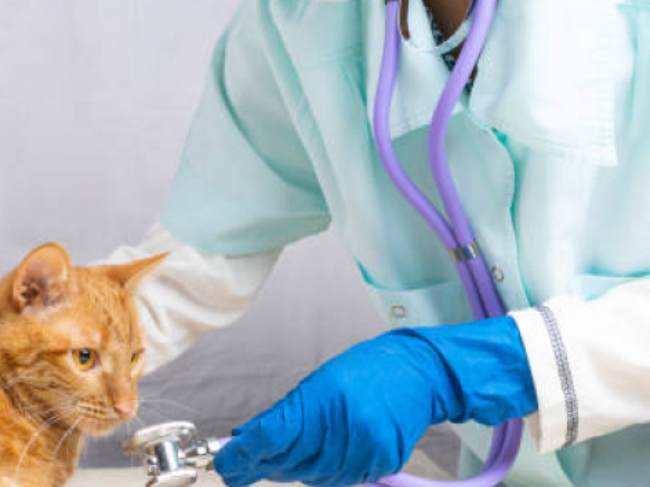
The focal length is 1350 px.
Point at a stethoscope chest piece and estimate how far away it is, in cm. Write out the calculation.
Pixel: (171, 454)
Edges: (124, 450), (213, 455)
Size in the image = sqrt((213 - 124)^2 + (455 - 450)^2) = 89 px
Physical size ≈ 5.3 cm
Depth = focal length * physical size / size in the image = 1350 * 5.3 / 89 = 80.4 cm
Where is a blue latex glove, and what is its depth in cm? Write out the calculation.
Pixel: (382, 406)
Edges: (217, 469), (523, 348)
Size in the image = sqrt((523 - 217)^2 + (469 - 348)^2) = 329 px
Physical size ≈ 20.2 cm
Depth = focal length * physical size / size in the image = 1350 * 20.2 / 329 = 82.9 cm
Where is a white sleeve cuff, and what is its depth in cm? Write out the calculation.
Pixel: (548, 380)
Edges: (537, 308), (559, 447)
Size in the image = sqrt((559 - 537)^2 + (447 - 308)^2) = 141 px
Physical size ≈ 8.6 cm
Depth = focal length * physical size / size in the image = 1350 * 8.6 / 141 = 82.3 cm
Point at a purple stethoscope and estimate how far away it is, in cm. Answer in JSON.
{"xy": [457, 233], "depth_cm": 87.7}
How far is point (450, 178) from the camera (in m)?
0.874
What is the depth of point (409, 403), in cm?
82.3
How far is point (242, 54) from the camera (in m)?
1.028
